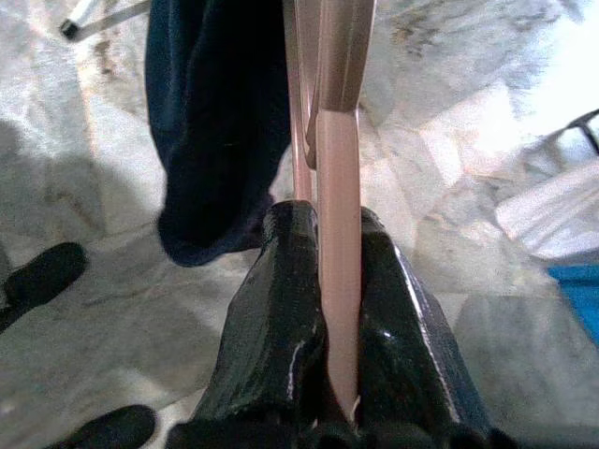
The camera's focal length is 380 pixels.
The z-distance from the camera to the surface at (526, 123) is 108.1 centimeters.
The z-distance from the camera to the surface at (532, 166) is 103.6 centimeters.
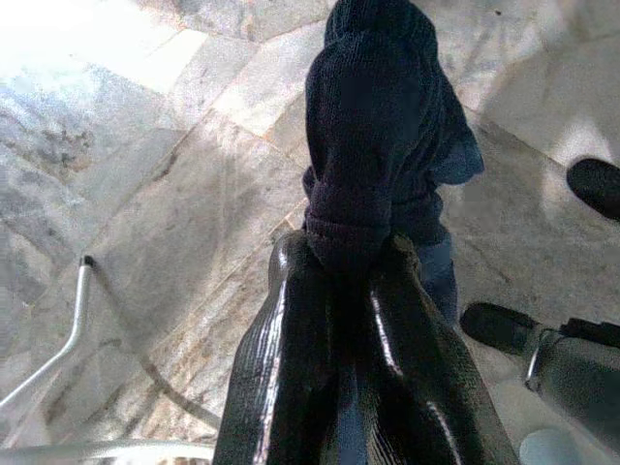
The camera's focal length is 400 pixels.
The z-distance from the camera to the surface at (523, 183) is 68.3 centimeters.
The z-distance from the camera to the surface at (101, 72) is 98.4 centimeters.
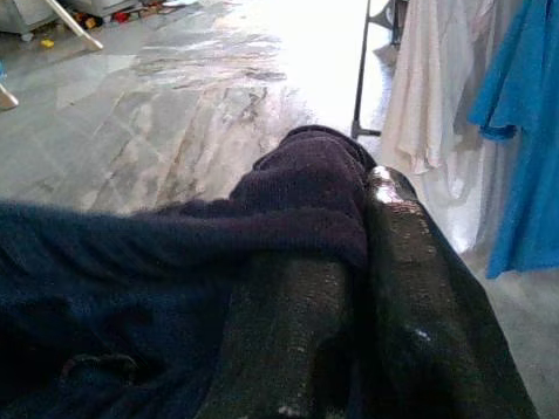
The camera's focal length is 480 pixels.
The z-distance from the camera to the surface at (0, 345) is 12.1 centimeters.
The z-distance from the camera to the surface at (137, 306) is 9.2 centimeters.
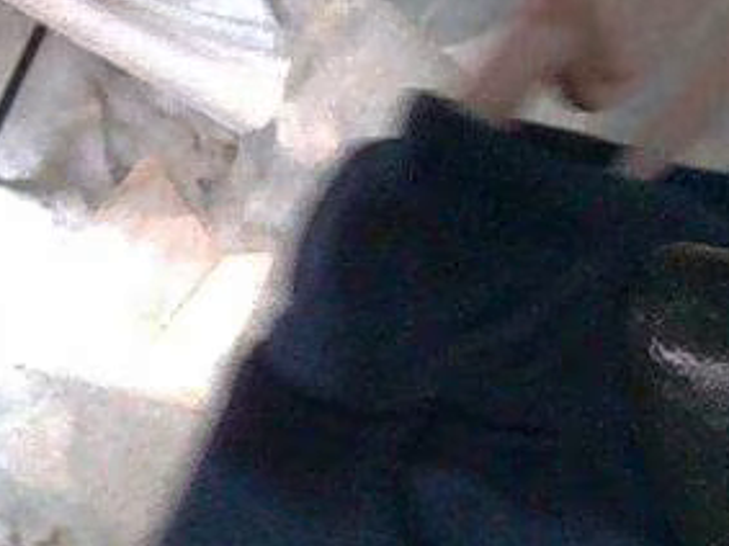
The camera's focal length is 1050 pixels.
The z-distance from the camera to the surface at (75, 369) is 116.4 centimeters.
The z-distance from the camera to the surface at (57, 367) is 118.0 centimeters.
